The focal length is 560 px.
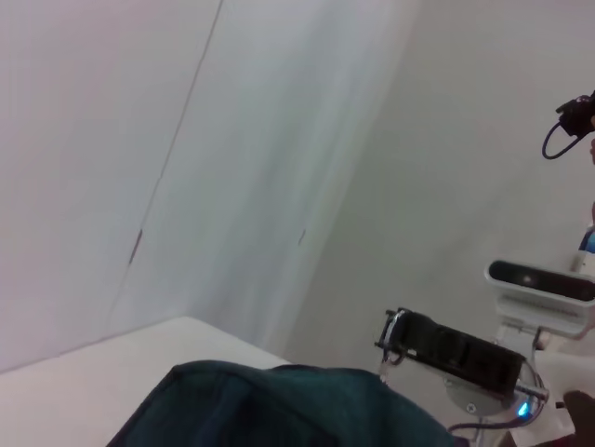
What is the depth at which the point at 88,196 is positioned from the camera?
55.3 cm

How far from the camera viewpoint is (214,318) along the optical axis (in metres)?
1.035

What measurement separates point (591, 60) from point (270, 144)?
3.912 feet

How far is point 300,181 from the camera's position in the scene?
1207 mm

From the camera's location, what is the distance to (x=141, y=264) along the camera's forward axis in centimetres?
70.3

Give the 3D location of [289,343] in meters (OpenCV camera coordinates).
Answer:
(-0.006, 0.372, 1.799)

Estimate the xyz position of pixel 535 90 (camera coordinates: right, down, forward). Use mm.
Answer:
(713, -396, 1676)

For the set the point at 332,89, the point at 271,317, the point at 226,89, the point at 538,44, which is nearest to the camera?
the point at 226,89

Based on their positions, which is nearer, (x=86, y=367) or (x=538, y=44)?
(x=86, y=367)

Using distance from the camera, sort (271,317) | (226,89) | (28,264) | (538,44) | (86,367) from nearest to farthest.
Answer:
(28,264) → (86,367) → (226,89) → (271,317) → (538,44)

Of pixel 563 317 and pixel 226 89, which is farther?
pixel 226 89

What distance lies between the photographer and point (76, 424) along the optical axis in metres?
0.512

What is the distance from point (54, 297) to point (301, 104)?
59.6 centimetres

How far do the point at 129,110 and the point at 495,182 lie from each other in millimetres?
1373

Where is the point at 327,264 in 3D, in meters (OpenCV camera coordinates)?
(0.114, 0.123, 1.780)

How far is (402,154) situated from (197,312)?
3.302 feet

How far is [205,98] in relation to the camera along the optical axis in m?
0.691

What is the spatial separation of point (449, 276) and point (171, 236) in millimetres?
1172

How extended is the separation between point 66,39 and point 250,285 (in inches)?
30.18

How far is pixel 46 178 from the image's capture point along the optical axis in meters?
0.489

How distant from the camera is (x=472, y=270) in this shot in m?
1.712

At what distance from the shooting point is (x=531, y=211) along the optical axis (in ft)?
5.526

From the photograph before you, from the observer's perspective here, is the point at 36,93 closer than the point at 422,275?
Yes
